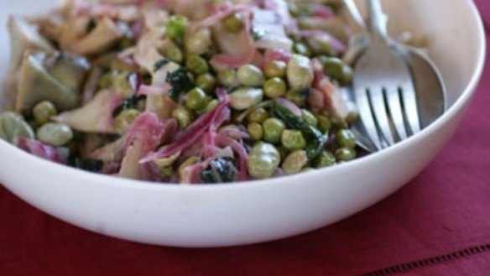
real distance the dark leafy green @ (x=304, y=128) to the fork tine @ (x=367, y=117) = 3.4 centimetres
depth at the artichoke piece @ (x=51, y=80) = 46.2 centimetres
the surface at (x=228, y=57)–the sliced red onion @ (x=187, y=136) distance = 5.2 centimetres
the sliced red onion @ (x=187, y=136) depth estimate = 42.6 centimetres
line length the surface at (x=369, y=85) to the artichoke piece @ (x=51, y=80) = 14.0 centimetres
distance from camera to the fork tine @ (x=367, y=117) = 45.0 centimetres
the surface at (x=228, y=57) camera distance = 46.1 centimetres
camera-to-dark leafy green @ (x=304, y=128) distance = 43.2 centimetres
